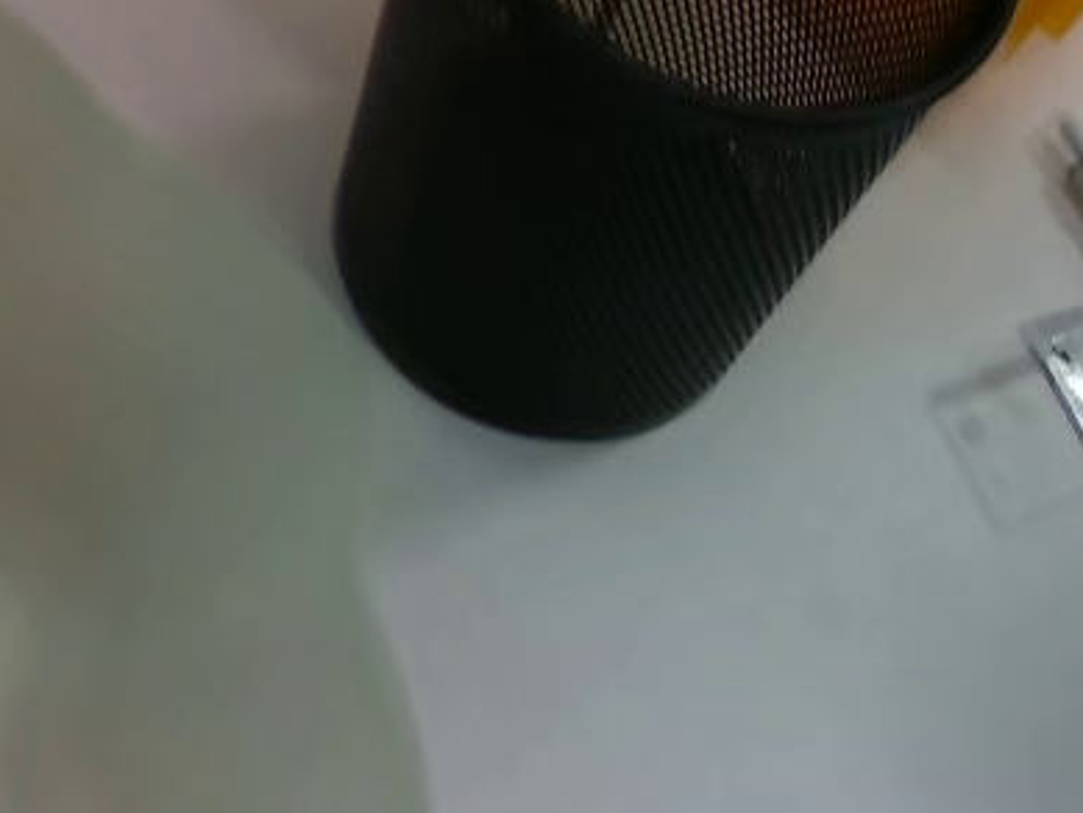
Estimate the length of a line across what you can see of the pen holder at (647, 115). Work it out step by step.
True span ~ 7.9 cm
Opposite edges: (383, 16), (911, 131)
Span in pixels = sqrt((911 - 383)**2 + (131 - 16)**2) = 540 px
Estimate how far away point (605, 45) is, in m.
0.206
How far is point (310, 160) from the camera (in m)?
0.304
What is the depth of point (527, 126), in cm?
22.4
